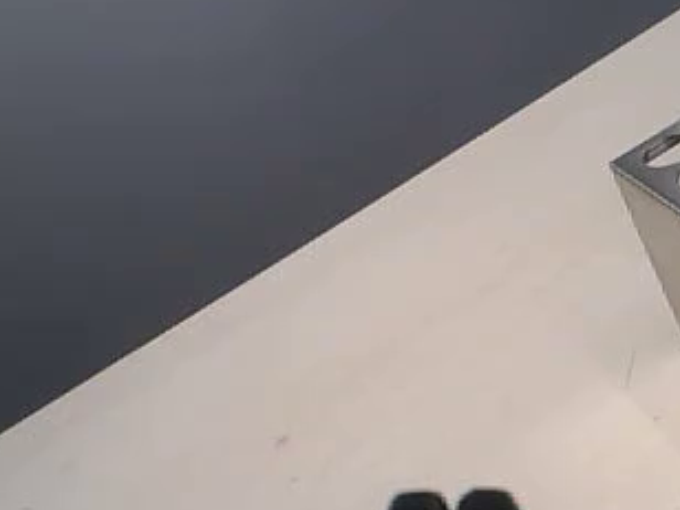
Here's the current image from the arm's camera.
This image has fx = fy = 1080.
(1) Find out if point (416, 279) is farther than 20 cm from the camera
True or false?
Solution: true
(2) Tell me the distance from the camera to point (56, 389).
Solution: approximately 111 cm
(3) Farther one, point (588, 263) or point (155, 425)?
Solution: point (155, 425)
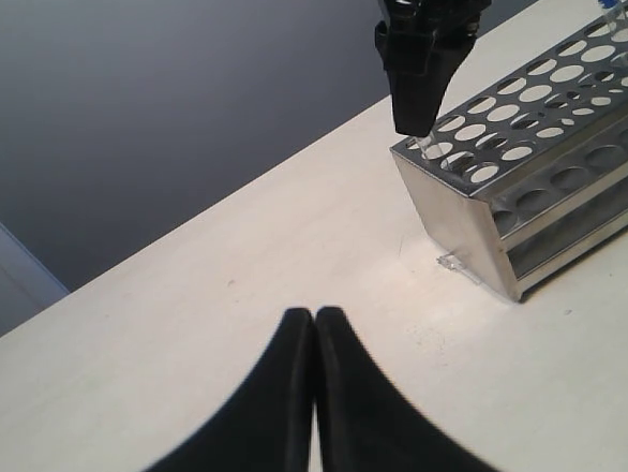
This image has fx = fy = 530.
(4) Find out if point (152, 39) is farther than 50 cm from the camera
True or false?
Solution: true
(5) Tell me the distance from the camera to point (143, 444).
Solution: approximately 42 cm
(6) Farther one, point (29, 426) or point (587, 127)?
Solution: point (29, 426)
